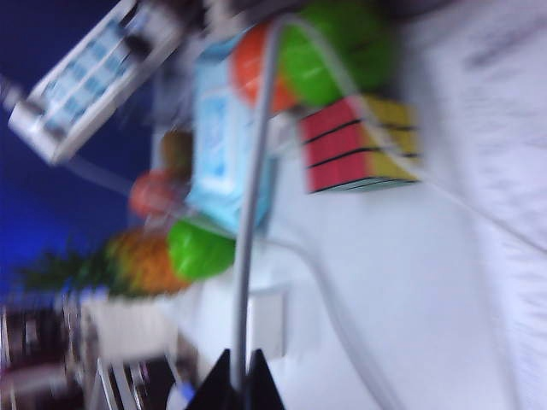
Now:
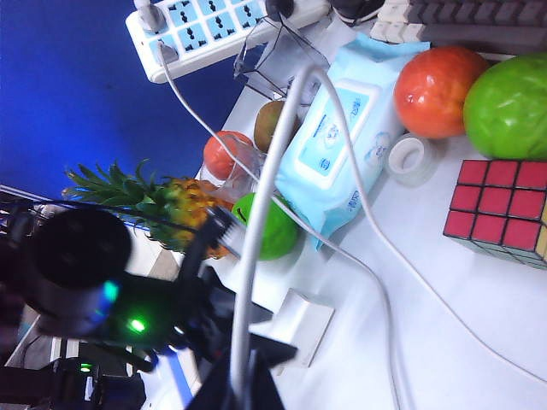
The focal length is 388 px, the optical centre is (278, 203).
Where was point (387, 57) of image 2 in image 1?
[227, 55]
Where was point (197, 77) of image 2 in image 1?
[101, 141]
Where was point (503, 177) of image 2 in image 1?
[328, 121]
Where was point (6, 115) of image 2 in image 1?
out of view
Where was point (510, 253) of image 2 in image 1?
[364, 182]
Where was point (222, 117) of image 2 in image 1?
[144, 165]
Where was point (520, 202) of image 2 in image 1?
[345, 137]
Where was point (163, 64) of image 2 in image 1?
[57, 146]
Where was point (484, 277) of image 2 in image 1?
[372, 209]
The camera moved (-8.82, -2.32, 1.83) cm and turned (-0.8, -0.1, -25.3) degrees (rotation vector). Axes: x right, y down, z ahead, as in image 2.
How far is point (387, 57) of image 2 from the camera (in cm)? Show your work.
Same point in image 1: (227, 55)
Lens distortion: small
With the camera's turn undone = (227, 55) rotated by (0.8, 0.1, 25.3) degrees = (297, 41)
Parallax in x = 297 - 387 = -90 px
Pixels from centre = 297 - 278 = 19 px
Depth = (focal length · move right - pixels from centre · move ahead) / parallax = (388 · (-8.82) - 19 · 1.83) / (-90) = (-3422.16 - 34.77) / (-90) = -3456.93 / (-90) = 38.4 cm
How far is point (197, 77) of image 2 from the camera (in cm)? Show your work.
Same point in image 1: (101, 141)
Lens distortion: small
With the camera's turn undone = (101, 141) rotated by (0.8, 0.1, 25.3) degrees = (146, 66)
Parallax in x = 146 - 197 = -51 px
Pixels from centre = 146 - 278 = -132 px
Depth = (focal length · move right - pixels from centre · move ahead) / parallax = (388 · (-8.82) - (-132) · 1.83) / (-51) = (-3422.16 - (-241.56)) / (-51) = -3180.6 / (-51) = 62.4 cm
